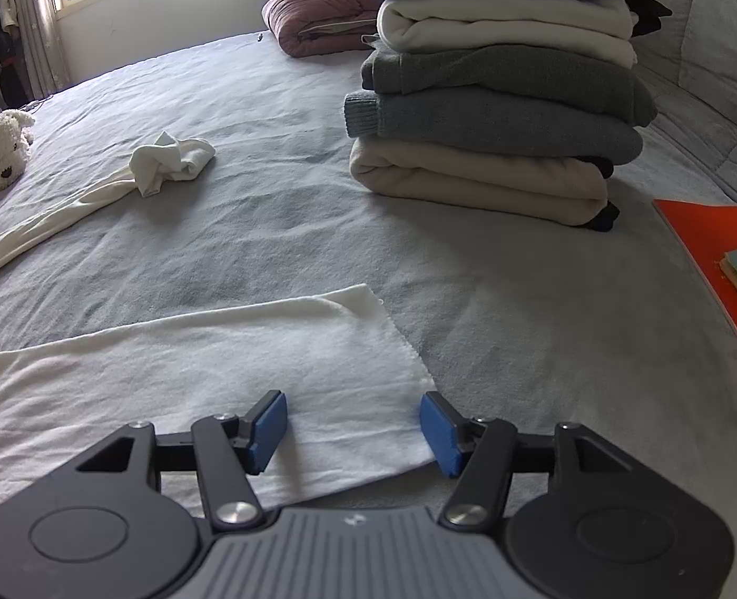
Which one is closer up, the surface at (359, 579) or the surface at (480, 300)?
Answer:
The surface at (359, 579)
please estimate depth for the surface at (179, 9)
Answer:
Around 162.4cm
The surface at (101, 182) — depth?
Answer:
Around 30.7cm
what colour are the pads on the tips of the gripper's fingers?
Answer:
blue
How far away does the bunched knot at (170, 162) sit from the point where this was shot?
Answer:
Around 29.2cm
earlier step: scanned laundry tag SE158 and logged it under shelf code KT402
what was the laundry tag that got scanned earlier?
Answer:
SE158
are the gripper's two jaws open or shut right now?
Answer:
open
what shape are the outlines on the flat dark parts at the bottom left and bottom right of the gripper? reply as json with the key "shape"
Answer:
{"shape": "oval"}
